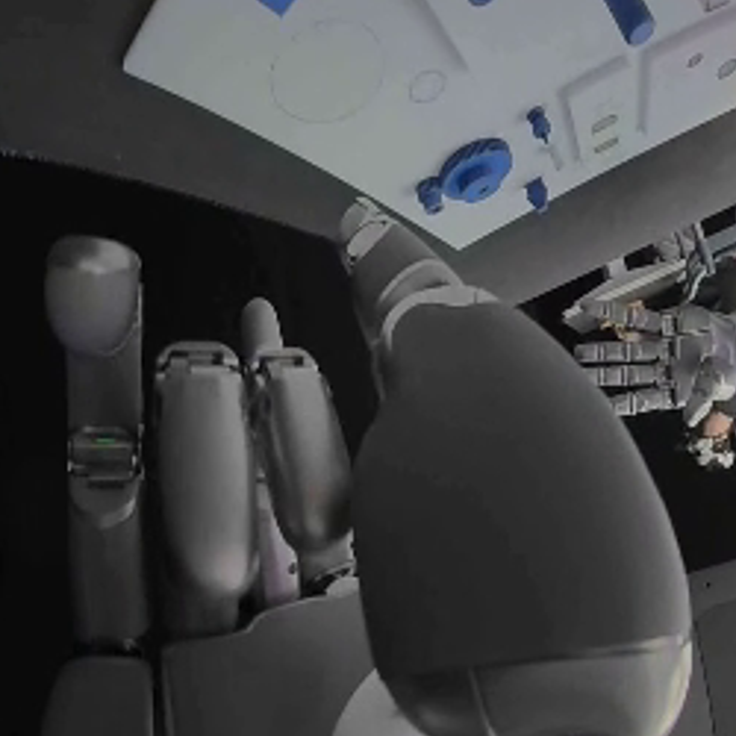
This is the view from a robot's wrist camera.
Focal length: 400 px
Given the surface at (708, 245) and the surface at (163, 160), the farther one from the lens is the surface at (708, 245).
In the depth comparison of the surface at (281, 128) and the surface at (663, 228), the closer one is the surface at (281, 128).
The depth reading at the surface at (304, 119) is 0.21m.
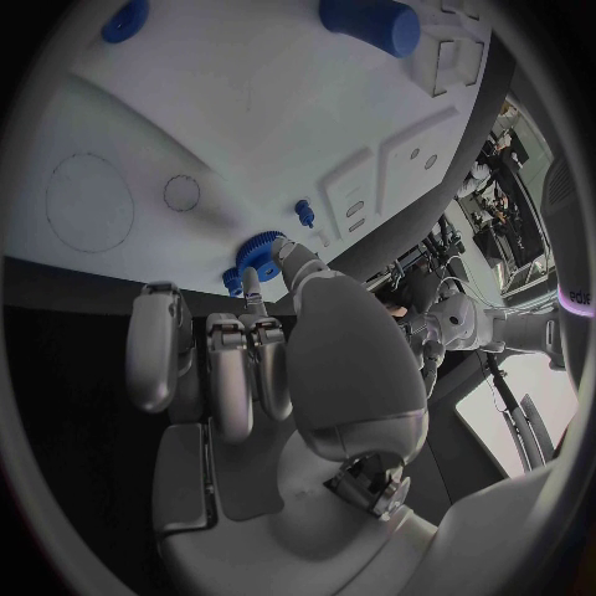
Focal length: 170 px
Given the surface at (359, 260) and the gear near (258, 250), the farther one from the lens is the surface at (359, 260).
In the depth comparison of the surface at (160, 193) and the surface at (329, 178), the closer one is the surface at (160, 193).
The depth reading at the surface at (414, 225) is 0.36m.
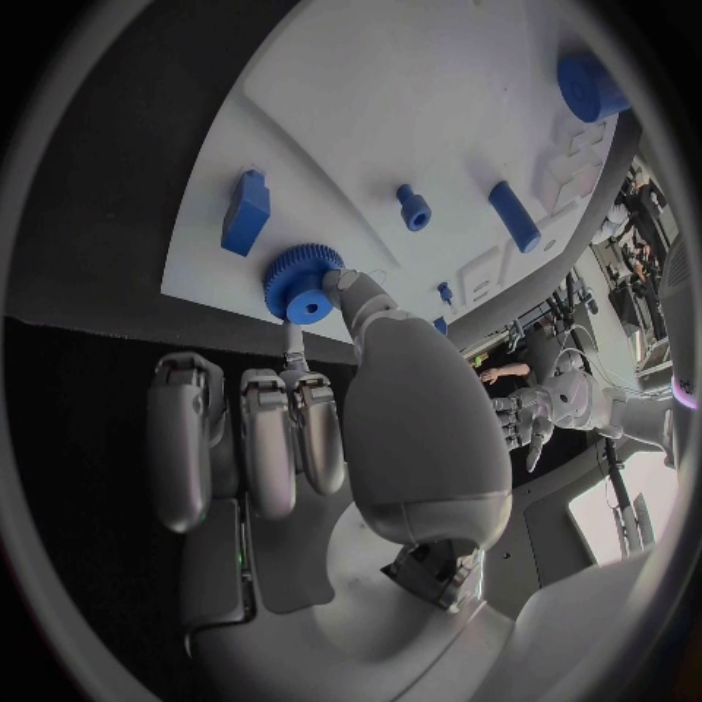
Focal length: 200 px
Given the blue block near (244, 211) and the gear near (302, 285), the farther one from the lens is the gear.
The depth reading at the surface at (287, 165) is 0.07m.
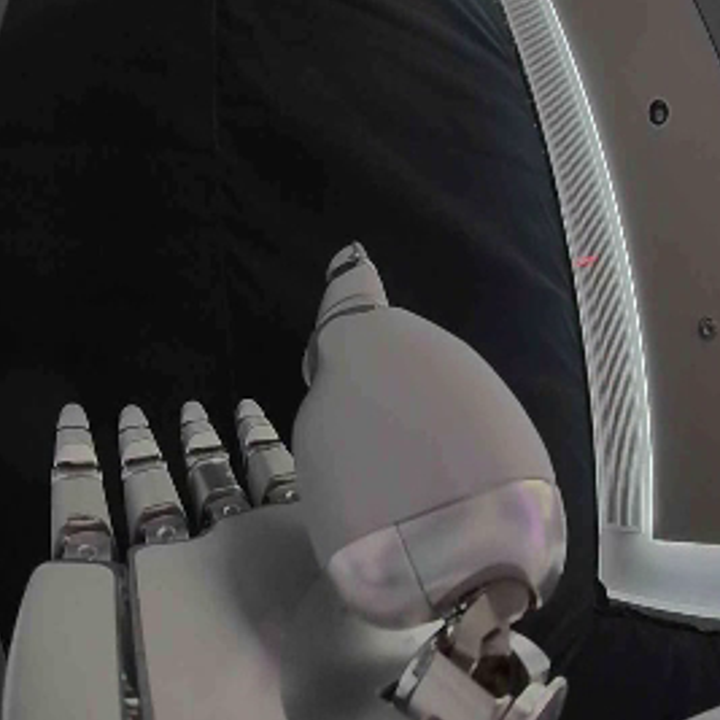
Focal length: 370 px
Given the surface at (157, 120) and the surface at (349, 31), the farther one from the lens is the surface at (349, 31).
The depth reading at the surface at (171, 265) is 0.48m.
